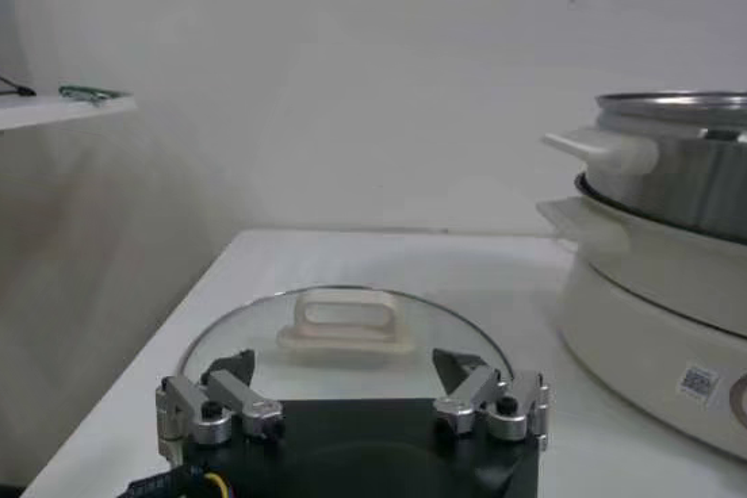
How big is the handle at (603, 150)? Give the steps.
Actual size ~ 8.1 cm
Endpoints: (543, 139), (657, 161)
Size in pixels = sqrt((657 - 543)**2 + (161 - 139)**2) = 116 px
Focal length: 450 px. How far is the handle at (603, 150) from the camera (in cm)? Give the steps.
Distance = focal length * actual size / size in pixels = 450 * 8.1 / 116 = 31.4 cm
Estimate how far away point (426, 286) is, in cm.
53.4
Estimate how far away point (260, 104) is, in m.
0.661
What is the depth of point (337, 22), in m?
0.610
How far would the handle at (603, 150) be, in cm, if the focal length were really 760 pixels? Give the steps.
Distance = focal length * actual size / size in pixels = 760 * 8.1 / 116 = 53.1 cm
